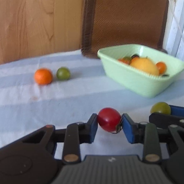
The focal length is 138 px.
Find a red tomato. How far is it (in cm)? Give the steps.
Location: (109, 118)
Edge pixels: (103, 129), (113, 108)
Size in pixels = √((113 - 103)² + (129 - 108)²) = 23 px
True size ≈ 2.5 cm
Depth = focal length · true size / size in pixels = 138 · 2.5 / 23 = 15.0 cm
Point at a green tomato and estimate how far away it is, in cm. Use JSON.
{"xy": [160, 107], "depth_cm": 16.6}
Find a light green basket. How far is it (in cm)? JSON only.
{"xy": [137, 79], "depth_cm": 24.1}
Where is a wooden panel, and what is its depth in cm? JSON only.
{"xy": [16, 9], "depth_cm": 28.6}
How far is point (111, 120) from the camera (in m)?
0.14
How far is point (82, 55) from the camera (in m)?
0.43
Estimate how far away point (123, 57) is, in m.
0.36
